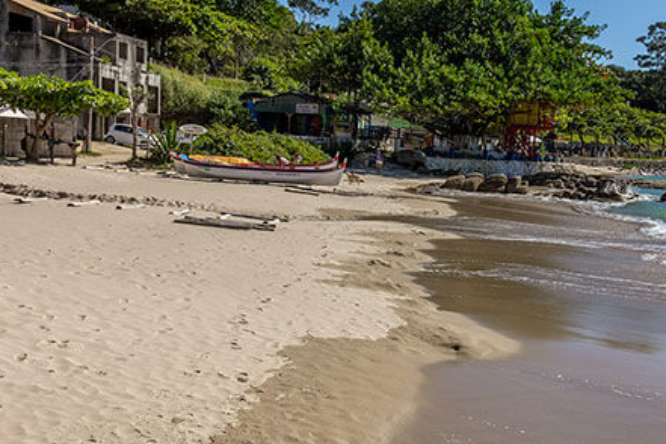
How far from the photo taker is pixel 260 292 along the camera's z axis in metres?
9.36

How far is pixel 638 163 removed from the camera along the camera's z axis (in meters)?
74.8

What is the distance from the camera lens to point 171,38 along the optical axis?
5735 cm

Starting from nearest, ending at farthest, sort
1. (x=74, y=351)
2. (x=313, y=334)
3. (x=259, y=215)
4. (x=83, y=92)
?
(x=74, y=351)
(x=313, y=334)
(x=259, y=215)
(x=83, y=92)

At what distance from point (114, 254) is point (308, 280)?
299cm

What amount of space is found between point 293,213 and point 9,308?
1360 cm

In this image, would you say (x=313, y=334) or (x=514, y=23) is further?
(x=514, y=23)

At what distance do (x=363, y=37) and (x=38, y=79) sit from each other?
24207mm

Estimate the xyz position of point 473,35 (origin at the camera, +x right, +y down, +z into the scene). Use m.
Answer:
(9.75, -12.94, 47.67)

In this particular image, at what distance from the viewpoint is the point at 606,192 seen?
36574 mm

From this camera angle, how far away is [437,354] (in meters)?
7.33

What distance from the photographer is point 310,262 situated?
12024mm

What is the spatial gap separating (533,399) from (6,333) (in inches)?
184

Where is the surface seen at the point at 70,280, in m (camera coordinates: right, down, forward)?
(-3.13, 0.70, 8.97)

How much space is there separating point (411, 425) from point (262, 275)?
5376 millimetres

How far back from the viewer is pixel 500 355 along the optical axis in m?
7.35

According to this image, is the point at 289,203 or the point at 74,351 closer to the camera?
the point at 74,351

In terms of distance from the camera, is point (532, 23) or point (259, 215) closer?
point (259, 215)

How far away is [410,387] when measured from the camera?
6.25m

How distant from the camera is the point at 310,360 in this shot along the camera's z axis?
677 cm

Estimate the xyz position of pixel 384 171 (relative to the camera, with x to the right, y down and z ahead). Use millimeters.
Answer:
(3273, -3165, 43693)

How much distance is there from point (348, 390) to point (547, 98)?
4190cm

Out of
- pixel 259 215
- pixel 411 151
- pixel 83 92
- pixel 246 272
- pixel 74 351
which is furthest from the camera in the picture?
pixel 411 151
